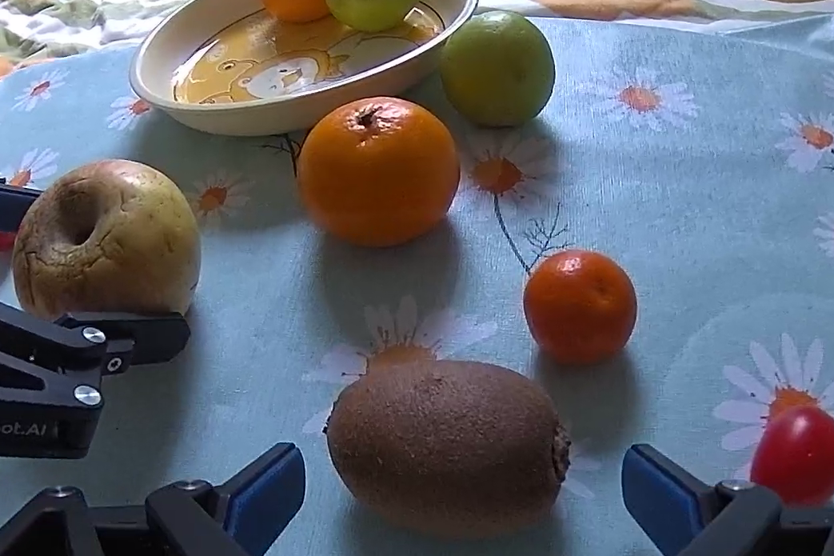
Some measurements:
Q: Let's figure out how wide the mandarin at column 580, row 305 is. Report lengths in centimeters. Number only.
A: 3.6
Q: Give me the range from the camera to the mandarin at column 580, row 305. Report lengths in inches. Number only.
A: 7.0
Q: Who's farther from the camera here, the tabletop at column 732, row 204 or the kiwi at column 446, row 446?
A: tabletop
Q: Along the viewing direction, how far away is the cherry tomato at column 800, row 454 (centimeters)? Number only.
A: 14.8
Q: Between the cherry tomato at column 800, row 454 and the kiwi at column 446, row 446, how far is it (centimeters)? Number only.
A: 10.4
